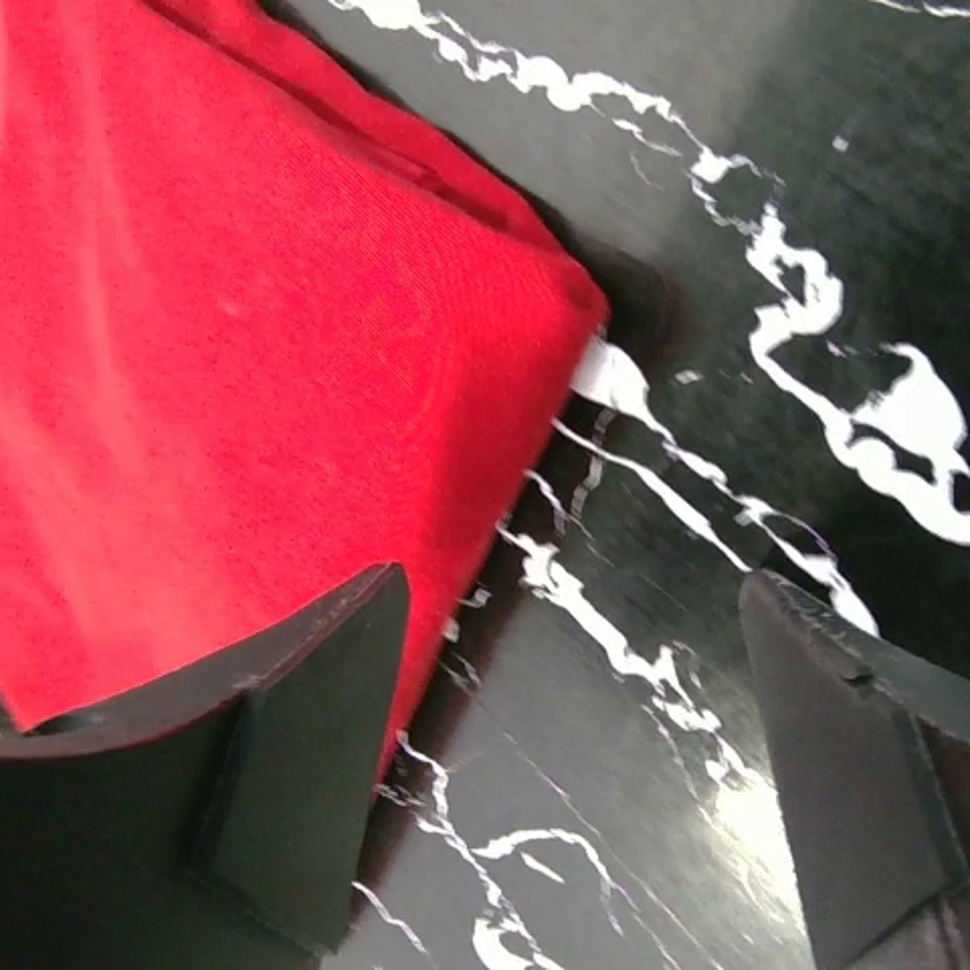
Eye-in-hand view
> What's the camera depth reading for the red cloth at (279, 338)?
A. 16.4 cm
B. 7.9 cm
A
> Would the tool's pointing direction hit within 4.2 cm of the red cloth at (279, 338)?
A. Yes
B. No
B
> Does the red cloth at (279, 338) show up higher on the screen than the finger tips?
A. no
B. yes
B
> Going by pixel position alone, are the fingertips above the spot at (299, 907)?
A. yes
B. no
A
